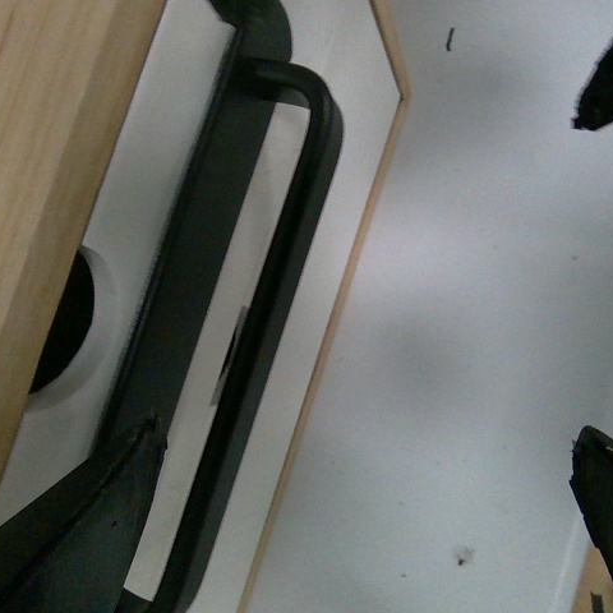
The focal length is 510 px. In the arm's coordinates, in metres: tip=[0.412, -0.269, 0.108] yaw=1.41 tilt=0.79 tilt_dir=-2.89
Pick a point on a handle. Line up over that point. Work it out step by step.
Handle: pixel (290, 256)
Spot straight below the gripper: (452, 416)
Gap right in the picture ≈ -0.025 m
Gap up in the picture ≈ 0.043 m
Picture right, in the arm's axes = (cos(yaw), sin(yaw)) = (cos(1.41), sin(1.41)) = (0.160, 0.987)
Picture up, in the arm's axes = (-sin(yaw), cos(yaw)) = (-0.987, 0.160)
Move = gap right × picture right + gap up × picture up = -0.025 × (0.160, 0.987) + 0.043 × (-0.987, 0.160) = (-0.046, -0.018) m
New position = tip + move = (0.412, -0.269) + (-0.046, -0.018) = (0.366, -0.287) m
Length of the move = √((-0.046)² + (-0.018)²) = 0.049 m
Lined up before moving (within 0.02 m)? 0.049 ≥ 0.02, so no
